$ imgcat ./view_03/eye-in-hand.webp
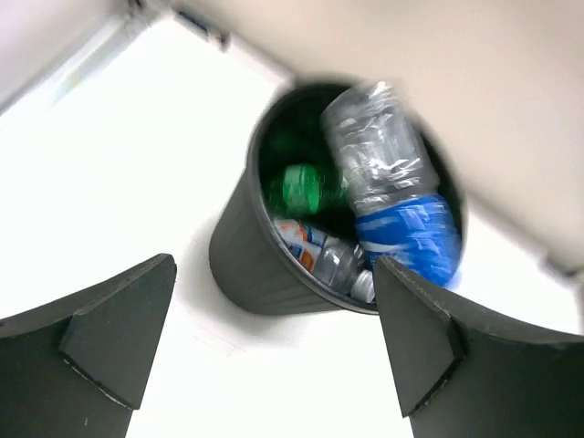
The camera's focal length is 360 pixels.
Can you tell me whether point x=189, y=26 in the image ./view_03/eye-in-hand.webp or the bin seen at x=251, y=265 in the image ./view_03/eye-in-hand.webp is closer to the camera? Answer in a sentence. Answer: The bin seen at x=251, y=265 in the image ./view_03/eye-in-hand.webp is in front.
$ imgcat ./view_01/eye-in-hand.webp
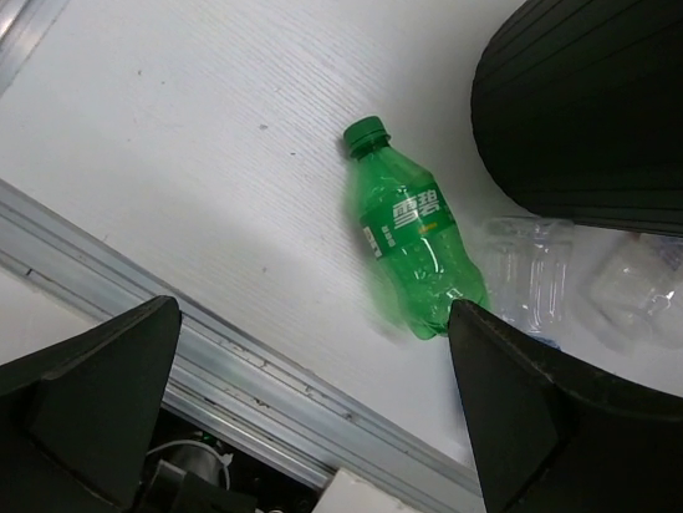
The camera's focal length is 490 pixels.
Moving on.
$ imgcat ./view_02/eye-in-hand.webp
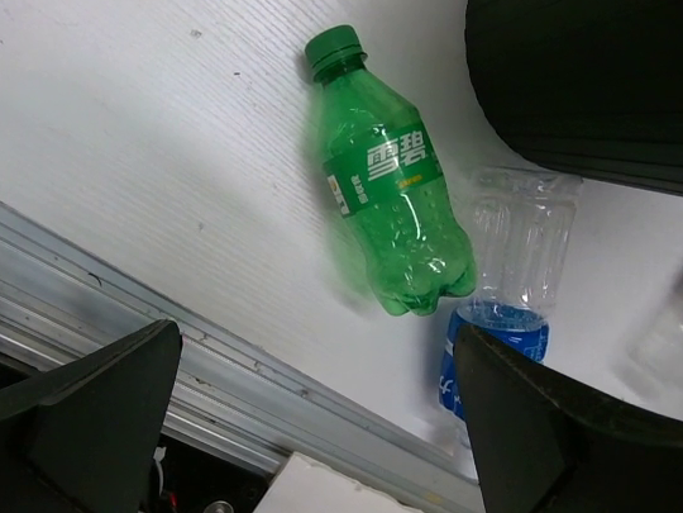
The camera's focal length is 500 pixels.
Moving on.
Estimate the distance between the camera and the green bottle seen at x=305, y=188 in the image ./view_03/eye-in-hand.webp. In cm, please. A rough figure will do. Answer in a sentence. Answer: The green bottle seen at x=305, y=188 in the image ./view_03/eye-in-hand.webp sits about 41 cm away.
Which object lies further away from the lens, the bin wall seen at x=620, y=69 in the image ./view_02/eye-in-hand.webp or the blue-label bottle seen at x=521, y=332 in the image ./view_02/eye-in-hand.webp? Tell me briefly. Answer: The blue-label bottle.
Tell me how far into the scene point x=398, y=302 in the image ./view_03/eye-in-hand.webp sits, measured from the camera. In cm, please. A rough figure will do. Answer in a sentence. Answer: I'd say 12 cm.
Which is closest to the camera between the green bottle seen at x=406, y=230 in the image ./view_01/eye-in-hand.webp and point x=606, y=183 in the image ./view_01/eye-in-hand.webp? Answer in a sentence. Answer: That's point x=606, y=183 in the image ./view_01/eye-in-hand.webp.
